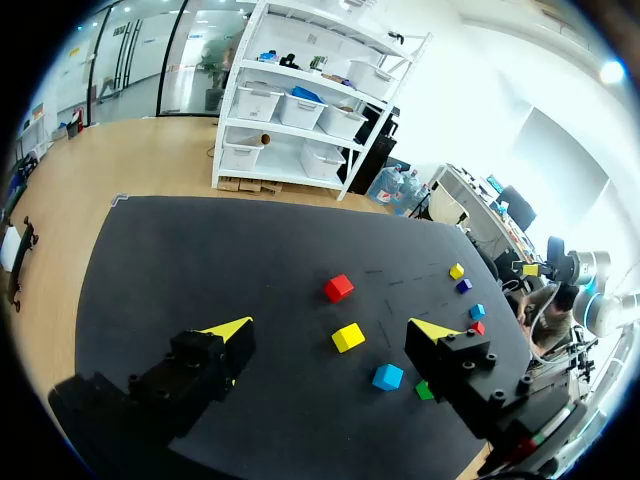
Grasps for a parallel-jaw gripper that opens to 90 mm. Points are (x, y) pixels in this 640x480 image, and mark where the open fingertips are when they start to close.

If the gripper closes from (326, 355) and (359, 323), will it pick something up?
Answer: Yes

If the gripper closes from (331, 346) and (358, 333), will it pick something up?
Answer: Yes

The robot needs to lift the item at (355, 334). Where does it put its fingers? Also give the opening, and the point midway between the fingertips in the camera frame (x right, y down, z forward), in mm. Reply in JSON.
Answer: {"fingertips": [[336, 317], [355, 363]], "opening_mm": 77, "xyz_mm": [24, 140, 285]}

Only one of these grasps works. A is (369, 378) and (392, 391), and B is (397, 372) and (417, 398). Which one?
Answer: A

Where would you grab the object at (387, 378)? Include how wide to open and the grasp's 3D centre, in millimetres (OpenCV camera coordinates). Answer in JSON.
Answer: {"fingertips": [[369, 397], [395, 362]], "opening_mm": 77, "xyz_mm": [80, 200, 260]}

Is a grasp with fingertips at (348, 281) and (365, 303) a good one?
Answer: No

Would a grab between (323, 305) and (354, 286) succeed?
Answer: Yes

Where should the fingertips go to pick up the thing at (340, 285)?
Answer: [[322, 275], [353, 305]]

